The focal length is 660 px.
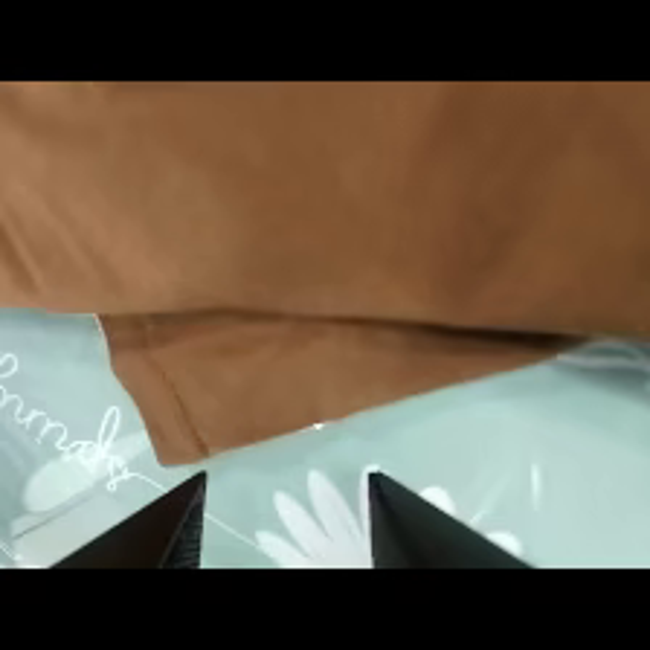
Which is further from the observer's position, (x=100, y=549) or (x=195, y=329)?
(x=195, y=329)

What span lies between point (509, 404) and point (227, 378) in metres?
0.098

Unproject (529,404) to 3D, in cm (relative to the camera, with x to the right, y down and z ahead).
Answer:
(6.1, 1.1, 16.4)

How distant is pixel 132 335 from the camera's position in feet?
0.827

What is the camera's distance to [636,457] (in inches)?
6.04

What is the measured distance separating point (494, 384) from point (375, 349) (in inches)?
1.36

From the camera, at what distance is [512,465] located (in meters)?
0.175

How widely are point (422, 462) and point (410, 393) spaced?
0.023 m

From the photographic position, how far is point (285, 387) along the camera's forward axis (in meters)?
0.212

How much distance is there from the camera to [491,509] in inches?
7.24

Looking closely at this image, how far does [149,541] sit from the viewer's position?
14.3cm

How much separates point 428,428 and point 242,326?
70 millimetres

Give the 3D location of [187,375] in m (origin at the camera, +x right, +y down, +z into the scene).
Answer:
(-0.035, 0.005, 0.242)

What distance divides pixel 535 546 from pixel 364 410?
0.194 ft

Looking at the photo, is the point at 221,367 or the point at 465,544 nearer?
the point at 465,544

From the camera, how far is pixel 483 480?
18.2cm

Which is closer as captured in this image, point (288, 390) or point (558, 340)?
point (558, 340)

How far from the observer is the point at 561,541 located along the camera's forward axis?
0.573 feet

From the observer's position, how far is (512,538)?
18.3 centimetres

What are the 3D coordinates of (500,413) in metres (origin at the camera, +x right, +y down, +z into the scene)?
(0.056, 0.013, 0.170)
